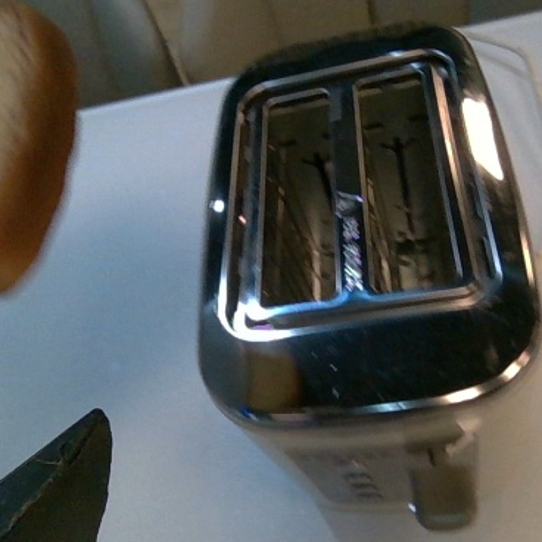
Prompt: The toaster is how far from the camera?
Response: About 25.3 cm

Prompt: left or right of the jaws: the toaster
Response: Right

